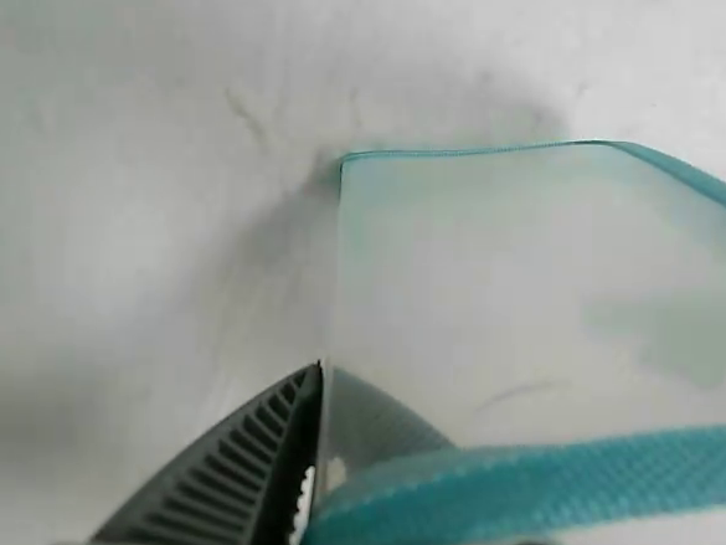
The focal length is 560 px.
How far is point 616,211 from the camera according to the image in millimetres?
267

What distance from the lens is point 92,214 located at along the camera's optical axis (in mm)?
255

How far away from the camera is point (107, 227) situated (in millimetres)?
256

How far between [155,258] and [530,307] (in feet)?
0.585

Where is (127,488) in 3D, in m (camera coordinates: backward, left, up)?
(-0.271, 0.114, -0.104)

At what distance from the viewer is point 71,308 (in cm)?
26.0

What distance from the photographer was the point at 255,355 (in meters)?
0.266

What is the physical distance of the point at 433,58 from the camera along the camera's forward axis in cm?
25.5

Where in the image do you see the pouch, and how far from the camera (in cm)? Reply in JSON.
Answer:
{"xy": [515, 278], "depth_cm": 26.9}

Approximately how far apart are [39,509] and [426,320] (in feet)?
0.684

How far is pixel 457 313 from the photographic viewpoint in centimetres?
26.9

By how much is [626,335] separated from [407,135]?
5.59 inches

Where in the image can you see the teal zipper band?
(515,489)

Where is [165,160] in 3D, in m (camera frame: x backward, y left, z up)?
(-0.254, 0.090, 0.051)

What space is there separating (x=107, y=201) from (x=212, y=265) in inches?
2.18

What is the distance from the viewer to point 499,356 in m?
0.272
